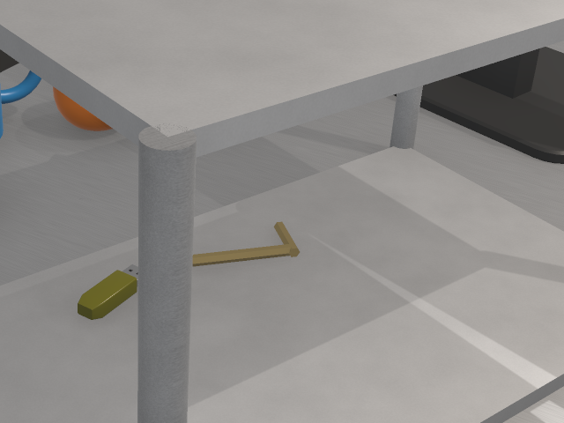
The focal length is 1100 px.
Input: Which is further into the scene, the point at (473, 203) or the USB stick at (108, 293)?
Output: point at (473, 203)
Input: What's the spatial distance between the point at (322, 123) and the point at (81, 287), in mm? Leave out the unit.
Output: 279
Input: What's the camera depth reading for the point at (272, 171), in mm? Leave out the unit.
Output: 749
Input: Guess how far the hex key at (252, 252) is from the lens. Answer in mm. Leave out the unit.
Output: 632
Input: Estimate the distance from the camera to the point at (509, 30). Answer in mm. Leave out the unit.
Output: 409
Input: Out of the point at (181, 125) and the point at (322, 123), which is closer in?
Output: point at (181, 125)
